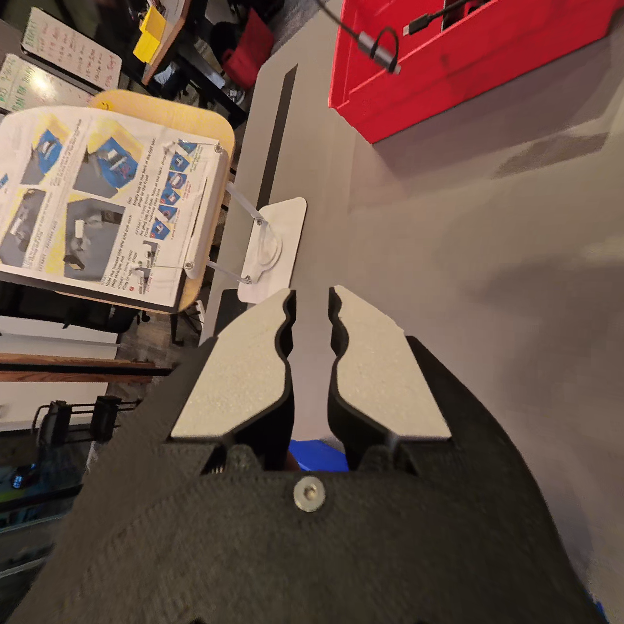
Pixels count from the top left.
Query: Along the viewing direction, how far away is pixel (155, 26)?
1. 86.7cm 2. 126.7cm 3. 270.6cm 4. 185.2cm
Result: 4
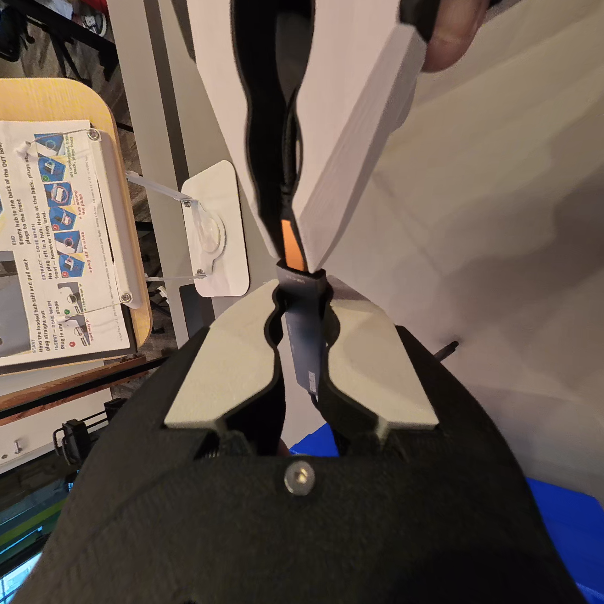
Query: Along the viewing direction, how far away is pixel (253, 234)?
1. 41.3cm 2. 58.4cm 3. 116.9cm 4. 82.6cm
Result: 1
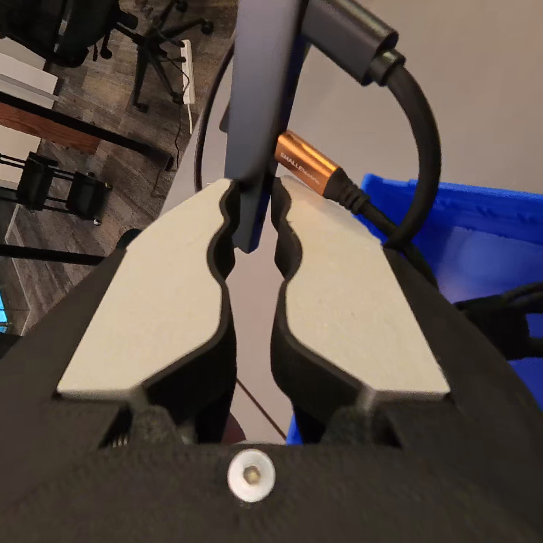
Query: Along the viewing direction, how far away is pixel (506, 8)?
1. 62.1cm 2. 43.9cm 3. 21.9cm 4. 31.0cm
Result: 4
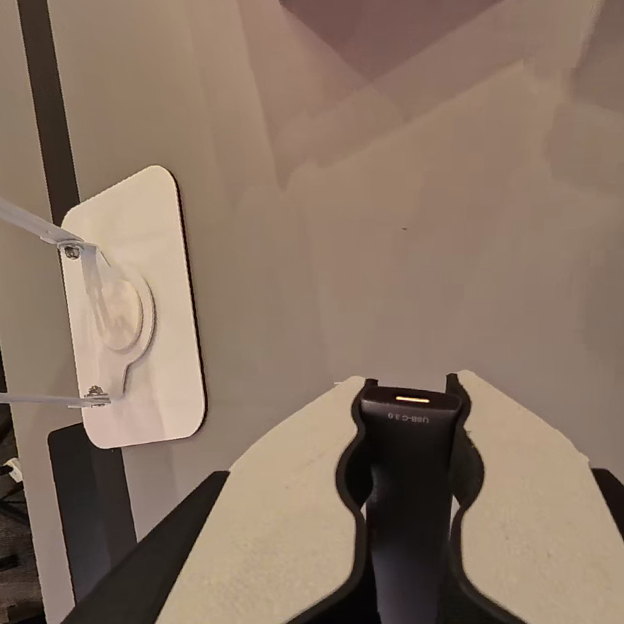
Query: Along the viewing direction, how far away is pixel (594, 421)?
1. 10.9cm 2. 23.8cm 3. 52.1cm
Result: 2
